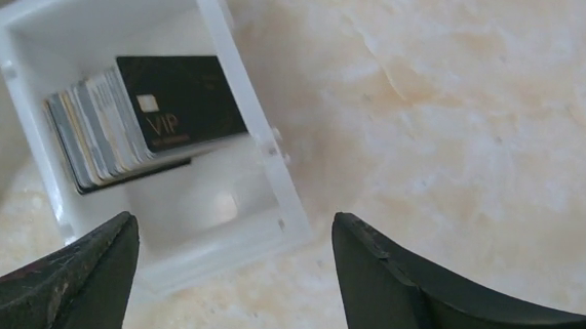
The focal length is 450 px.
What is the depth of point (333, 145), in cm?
29.2
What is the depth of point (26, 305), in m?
0.073
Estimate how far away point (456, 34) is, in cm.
28.5
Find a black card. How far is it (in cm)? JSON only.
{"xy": [183, 104], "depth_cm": 25.1}
